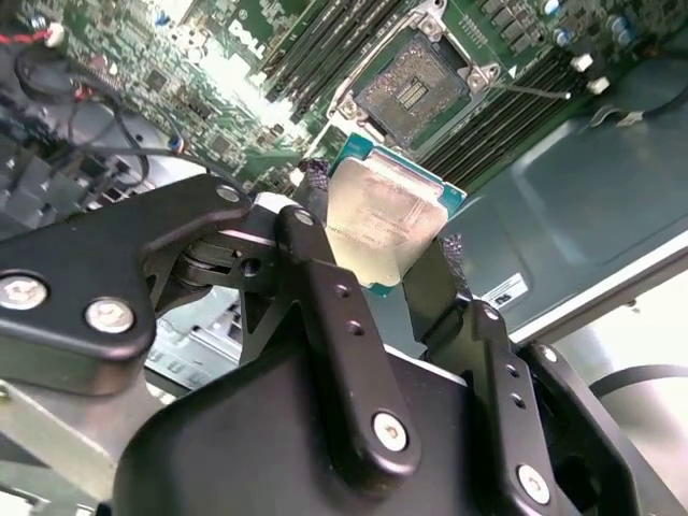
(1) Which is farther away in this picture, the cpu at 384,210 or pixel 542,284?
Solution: pixel 542,284
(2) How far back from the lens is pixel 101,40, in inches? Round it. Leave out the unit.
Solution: 11
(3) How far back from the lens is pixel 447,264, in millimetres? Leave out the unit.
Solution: 138
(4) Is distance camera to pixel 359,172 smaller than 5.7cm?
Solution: no
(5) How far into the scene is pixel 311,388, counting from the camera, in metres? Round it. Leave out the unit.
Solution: 0.07
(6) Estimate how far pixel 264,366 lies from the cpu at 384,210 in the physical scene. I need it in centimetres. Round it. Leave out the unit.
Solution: 8
